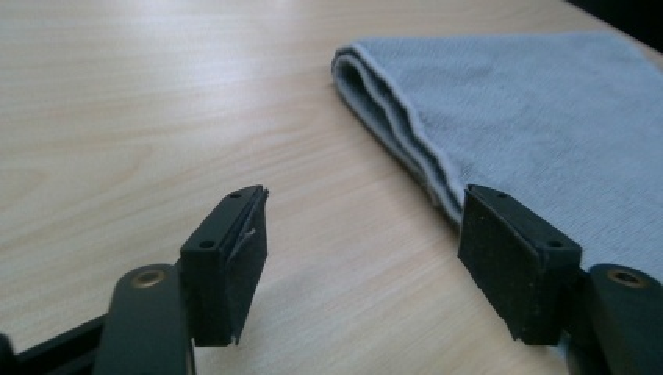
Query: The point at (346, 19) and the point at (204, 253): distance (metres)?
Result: Looks like 0.312 metres.
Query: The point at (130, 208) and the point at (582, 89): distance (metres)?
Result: Looks like 0.366 metres.
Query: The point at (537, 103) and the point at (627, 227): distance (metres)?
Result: Looks like 0.112 metres.
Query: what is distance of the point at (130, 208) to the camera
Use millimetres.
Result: Around 149 millimetres.
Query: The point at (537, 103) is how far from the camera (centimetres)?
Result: That's 27.1 centimetres.
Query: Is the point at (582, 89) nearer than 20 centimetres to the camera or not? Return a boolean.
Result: False
